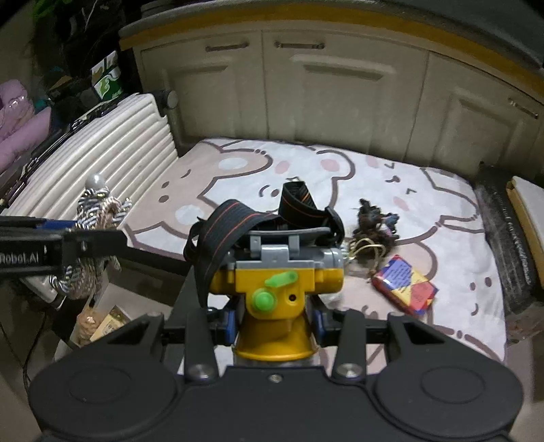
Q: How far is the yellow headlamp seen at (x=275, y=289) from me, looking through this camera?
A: 4.1 inches
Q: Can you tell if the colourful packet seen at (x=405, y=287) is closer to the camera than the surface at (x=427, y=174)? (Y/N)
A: Y
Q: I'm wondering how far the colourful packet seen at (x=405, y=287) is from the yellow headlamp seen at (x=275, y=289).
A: 11.2 inches
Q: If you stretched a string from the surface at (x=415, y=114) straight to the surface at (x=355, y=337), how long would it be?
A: 22.1 inches
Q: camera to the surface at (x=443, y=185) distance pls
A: 19.0 inches
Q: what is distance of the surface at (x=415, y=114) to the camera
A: 17.9 inches
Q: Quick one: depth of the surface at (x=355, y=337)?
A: 2.9 inches
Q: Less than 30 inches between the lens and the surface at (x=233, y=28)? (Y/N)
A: Y
